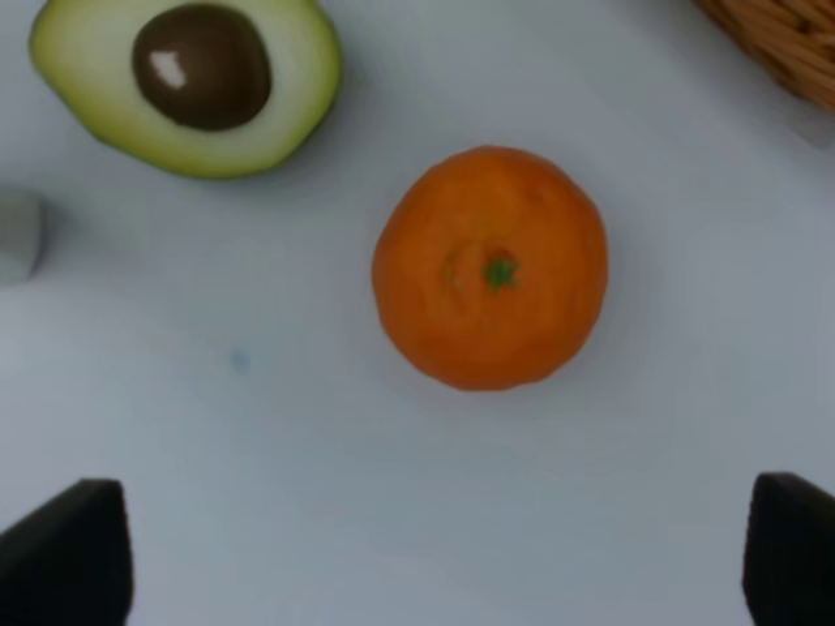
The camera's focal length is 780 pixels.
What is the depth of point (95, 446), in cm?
26.5
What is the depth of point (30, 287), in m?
0.260
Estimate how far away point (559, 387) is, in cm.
29.1
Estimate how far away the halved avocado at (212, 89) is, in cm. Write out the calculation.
True size ≈ 8.1 cm
Edges: (54, 89), (337, 89)
Size in pixels = 337 - 54 = 283 px
Depth = focal length * true size / size in pixels = 780 * 8.1 / 283 = 22.3 cm
